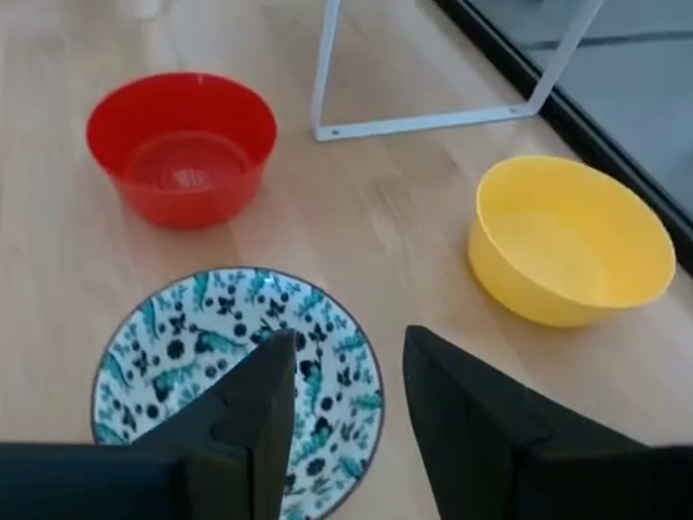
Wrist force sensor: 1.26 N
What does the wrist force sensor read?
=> The wrist force sensor reads 1.26 N.
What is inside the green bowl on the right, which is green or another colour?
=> Yellow
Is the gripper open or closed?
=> The gripper is open.
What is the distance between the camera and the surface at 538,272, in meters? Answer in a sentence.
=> The range from the camera to the surface at 538,272 is 0.333m.
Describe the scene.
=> A red bowl, a yellow bowl and a round dish with a blue-green and black pattern sit on a light wooden surface. A white metal frame stands near the top, beside a black edge with a grey area beyond it. Two dark gripper fingers reach in from the bottom.
